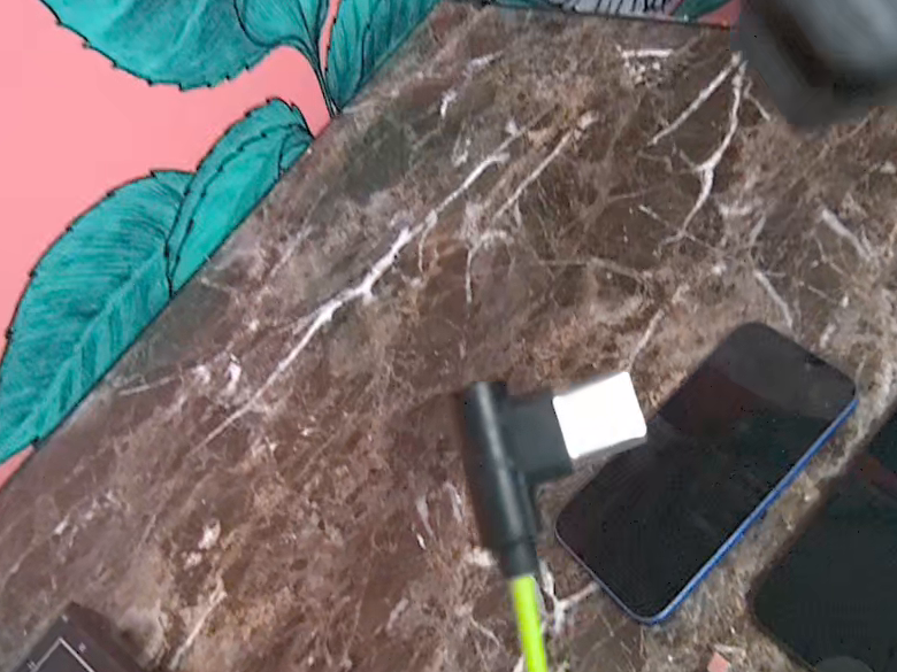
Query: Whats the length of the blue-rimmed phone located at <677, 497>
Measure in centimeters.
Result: ~14.6 cm
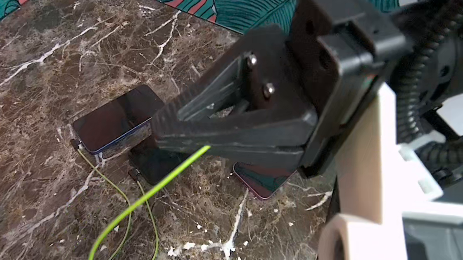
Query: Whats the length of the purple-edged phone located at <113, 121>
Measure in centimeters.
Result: ~14.6 cm
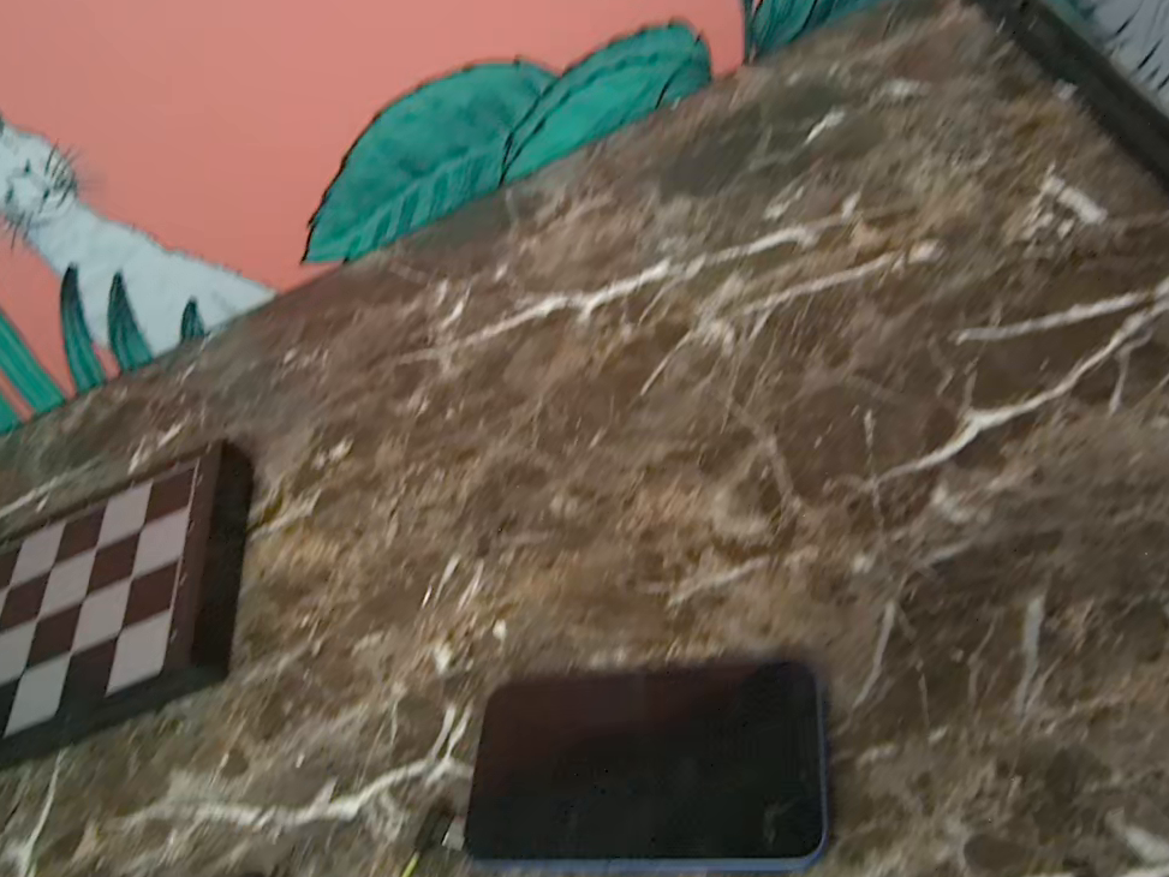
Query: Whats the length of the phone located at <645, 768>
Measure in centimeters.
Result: ~14.5 cm
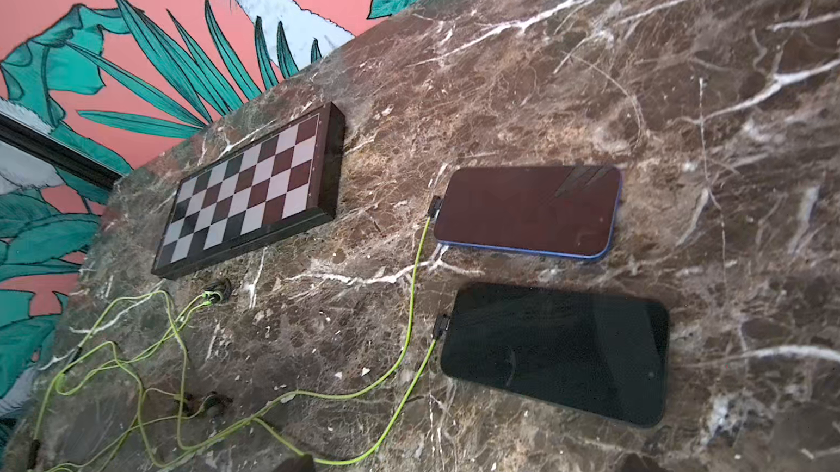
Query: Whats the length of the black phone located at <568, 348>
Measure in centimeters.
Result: ~14.5 cm
